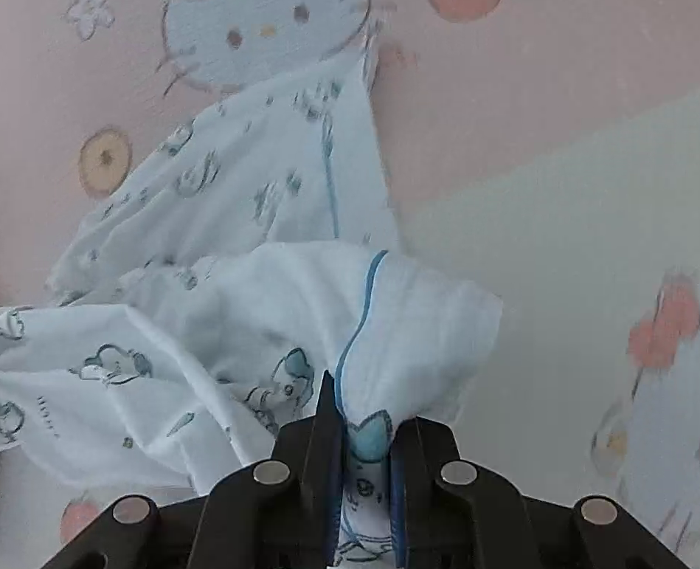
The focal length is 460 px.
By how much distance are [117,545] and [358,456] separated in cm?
5.6

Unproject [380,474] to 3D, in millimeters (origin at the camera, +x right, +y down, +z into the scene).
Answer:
(7, 43, 97)

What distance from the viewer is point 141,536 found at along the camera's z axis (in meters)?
0.06

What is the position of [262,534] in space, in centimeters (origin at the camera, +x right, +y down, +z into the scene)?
(-1.5, 4.3, 6.8)

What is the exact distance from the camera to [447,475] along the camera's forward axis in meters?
0.08

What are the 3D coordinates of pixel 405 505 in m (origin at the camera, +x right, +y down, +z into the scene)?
(0.010, 0.040, 0.075)

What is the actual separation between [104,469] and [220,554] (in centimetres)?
15.0

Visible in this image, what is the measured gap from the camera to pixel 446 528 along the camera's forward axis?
69 mm

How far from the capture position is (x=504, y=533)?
0.06m

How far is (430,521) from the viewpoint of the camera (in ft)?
0.23

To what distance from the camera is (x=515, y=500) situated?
0.225 ft

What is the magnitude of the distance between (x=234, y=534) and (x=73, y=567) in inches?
1.13

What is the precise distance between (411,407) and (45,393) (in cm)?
16.9

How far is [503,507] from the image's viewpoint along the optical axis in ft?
0.22

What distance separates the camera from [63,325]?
0.569ft

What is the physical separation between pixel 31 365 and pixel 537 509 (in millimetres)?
213

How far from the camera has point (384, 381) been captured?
102 millimetres
